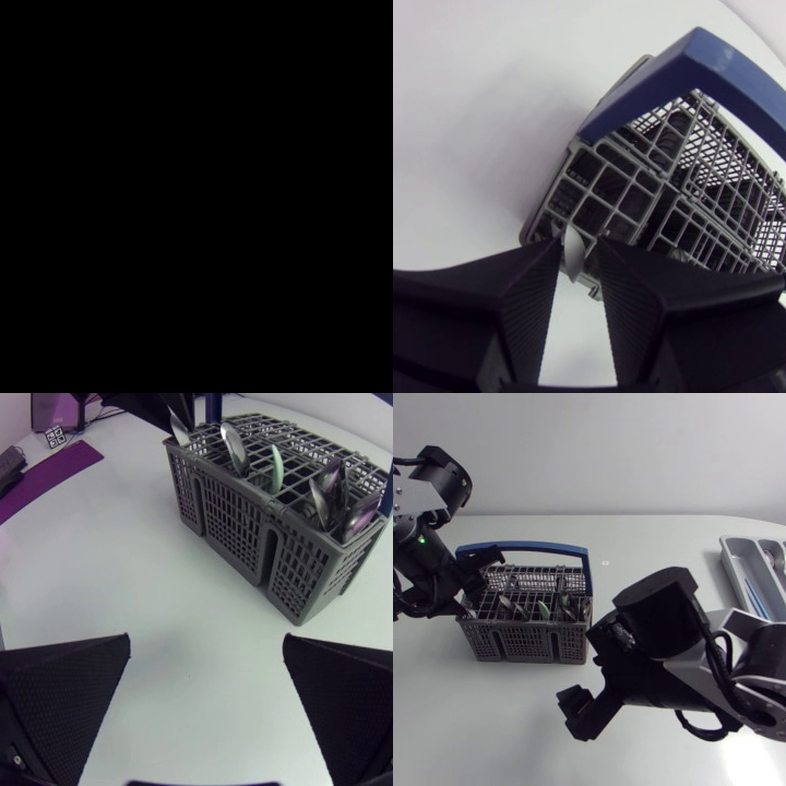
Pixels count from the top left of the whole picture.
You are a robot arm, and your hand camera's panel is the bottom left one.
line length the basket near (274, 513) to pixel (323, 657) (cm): 11.6
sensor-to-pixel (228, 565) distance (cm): 28.1
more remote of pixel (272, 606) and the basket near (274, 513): pixel (272, 606)
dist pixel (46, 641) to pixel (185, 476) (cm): 24.5
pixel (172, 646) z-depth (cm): 23.5
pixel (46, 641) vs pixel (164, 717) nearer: pixel (164, 717)
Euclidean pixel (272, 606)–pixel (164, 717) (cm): 15.1
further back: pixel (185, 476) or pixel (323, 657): pixel (185, 476)
